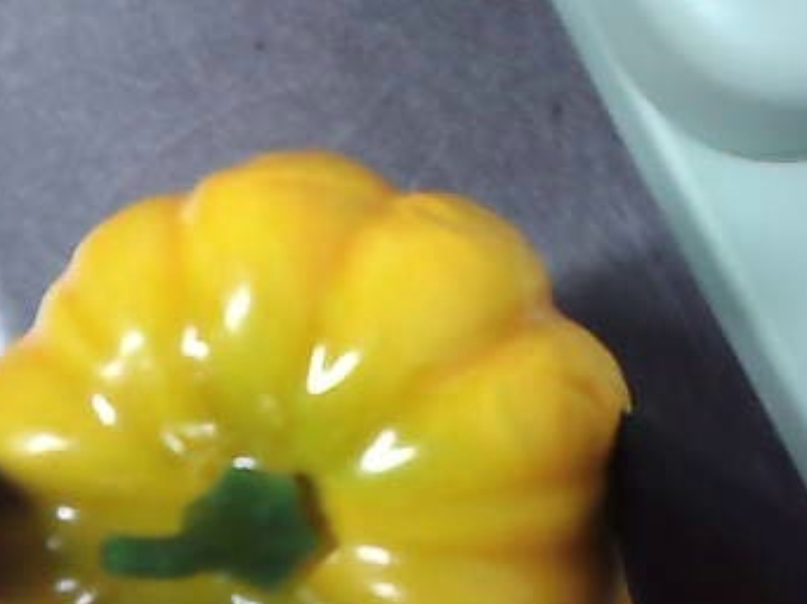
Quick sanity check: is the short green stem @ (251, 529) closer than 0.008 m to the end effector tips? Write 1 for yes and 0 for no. 0
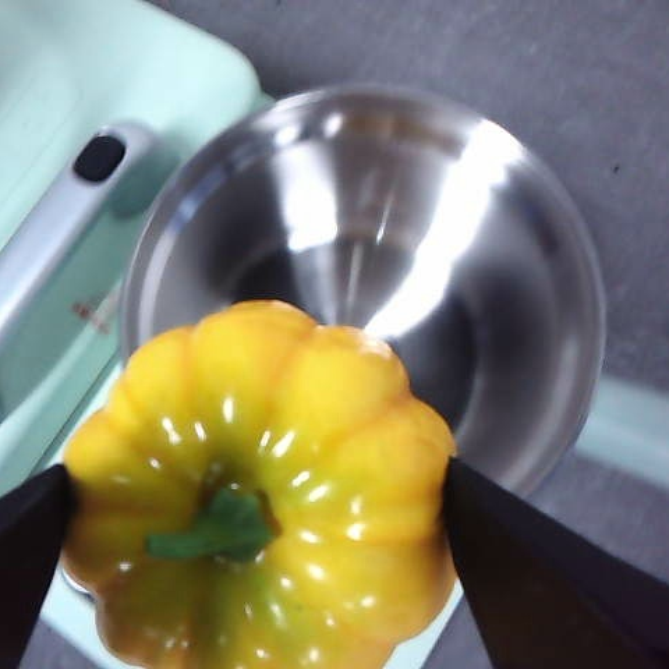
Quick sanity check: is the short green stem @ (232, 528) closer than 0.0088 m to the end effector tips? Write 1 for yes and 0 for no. 0
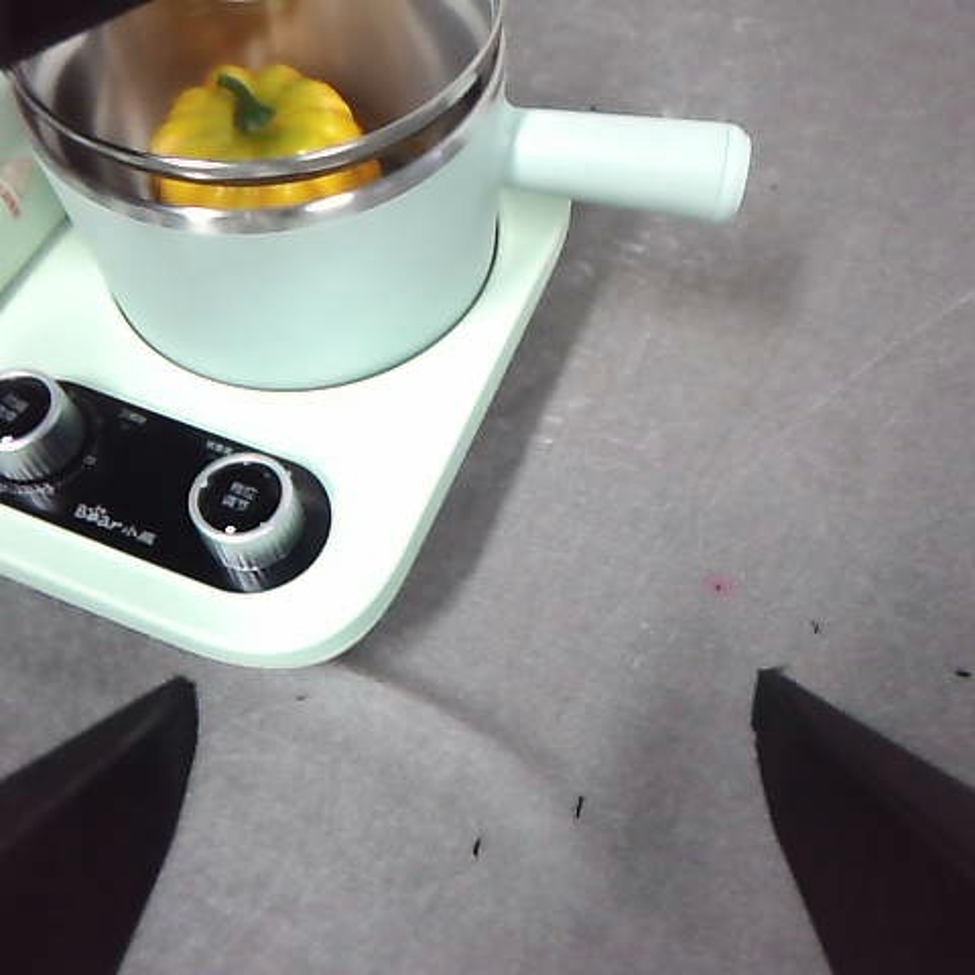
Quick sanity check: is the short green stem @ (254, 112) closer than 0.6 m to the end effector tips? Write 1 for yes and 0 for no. 1
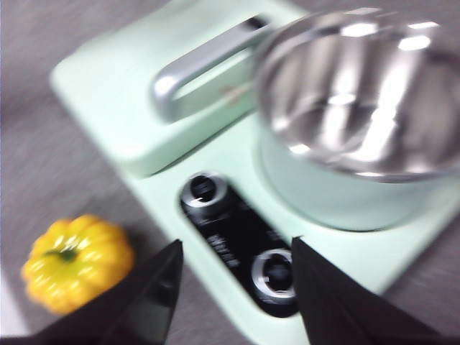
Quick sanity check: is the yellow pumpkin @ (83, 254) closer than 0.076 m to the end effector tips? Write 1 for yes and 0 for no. 0
